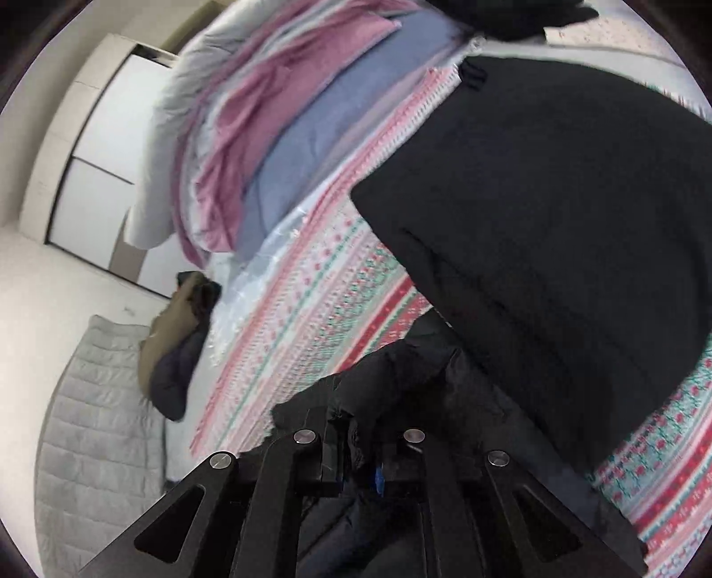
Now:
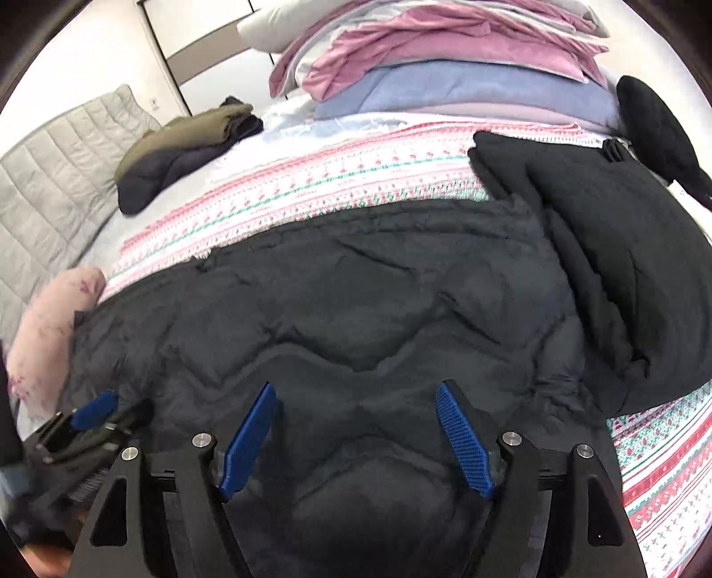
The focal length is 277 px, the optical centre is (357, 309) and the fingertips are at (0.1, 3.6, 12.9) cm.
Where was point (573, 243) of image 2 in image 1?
[478, 306]
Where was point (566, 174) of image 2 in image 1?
[435, 199]
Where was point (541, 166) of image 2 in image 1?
[405, 214]
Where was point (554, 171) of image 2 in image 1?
[419, 210]
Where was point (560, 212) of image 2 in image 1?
[451, 265]
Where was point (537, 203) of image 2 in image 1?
[426, 270]
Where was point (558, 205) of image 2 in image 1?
[444, 257]
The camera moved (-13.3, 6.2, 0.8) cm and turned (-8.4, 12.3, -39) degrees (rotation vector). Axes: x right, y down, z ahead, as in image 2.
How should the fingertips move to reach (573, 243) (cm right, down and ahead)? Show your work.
Same point in image 1: (478, 306)
Lens distortion: too large to triangulate
Depth by eye ~ 16.1 cm
Right of the camera ~ 16.7 cm
Down from the camera ~ -5.1 cm
From the fingertips = (right, down, depth) - fingertips = (16.7, -5.1, 16.1) - (0.1, 3.6, 12.9) = (16.6, -8.7, 3.2) cm
Between the fingers? no
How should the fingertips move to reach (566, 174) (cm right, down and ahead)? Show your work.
Same point in image 1: (435, 199)
Lens distortion: too large to triangulate
Depth by eye ~ 17.9 cm
Right of the camera ~ 19.3 cm
Down from the camera ~ -12.5 cm
From the fingertips = (right, down, depth) - fingertips = (19.3, -12.5, 17.9) - (0.1, 3.6, 12.9) = (19.2, -16.1, 5.0) cm
Between the fingers? no
